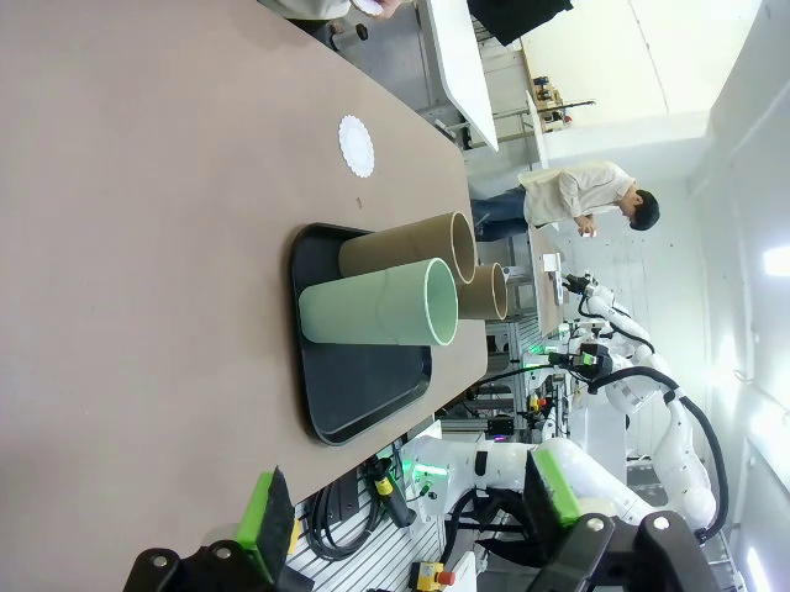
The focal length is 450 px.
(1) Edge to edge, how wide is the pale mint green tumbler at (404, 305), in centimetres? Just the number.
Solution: 7.1
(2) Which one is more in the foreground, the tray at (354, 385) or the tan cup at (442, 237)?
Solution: tan cup
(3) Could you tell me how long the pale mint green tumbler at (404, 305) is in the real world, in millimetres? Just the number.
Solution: 170
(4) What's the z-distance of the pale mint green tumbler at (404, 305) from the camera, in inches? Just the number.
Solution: 16.0
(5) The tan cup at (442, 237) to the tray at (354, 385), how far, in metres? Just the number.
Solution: 0.224
